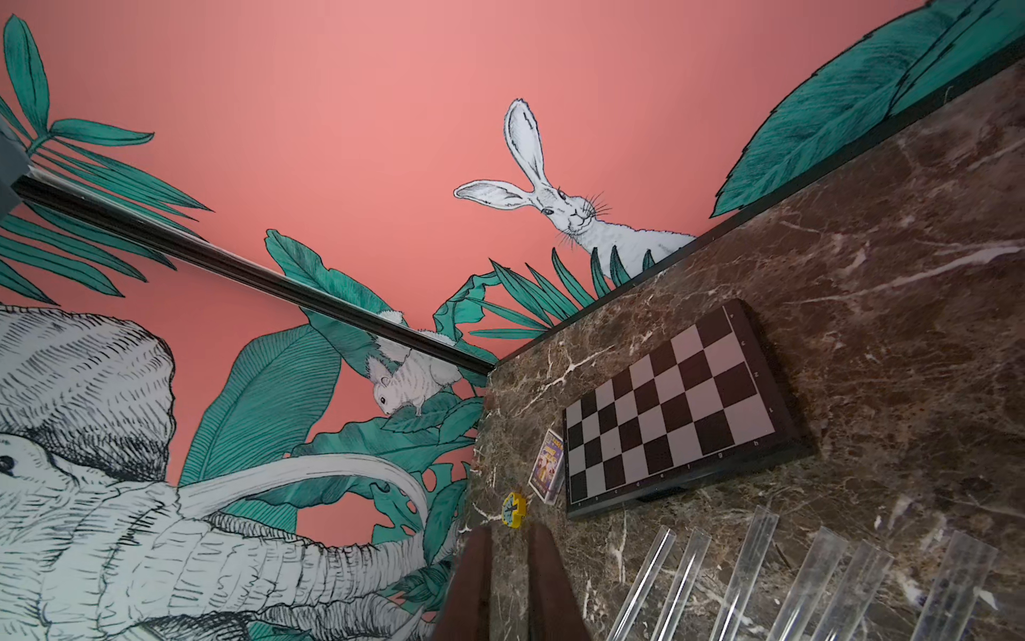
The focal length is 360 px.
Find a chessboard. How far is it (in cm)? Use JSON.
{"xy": [685, 421], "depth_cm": 35.9}
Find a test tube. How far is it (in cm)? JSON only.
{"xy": [763, 524], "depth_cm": 29.4}
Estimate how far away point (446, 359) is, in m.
0.937
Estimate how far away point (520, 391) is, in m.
0.752
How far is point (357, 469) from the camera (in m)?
0.763
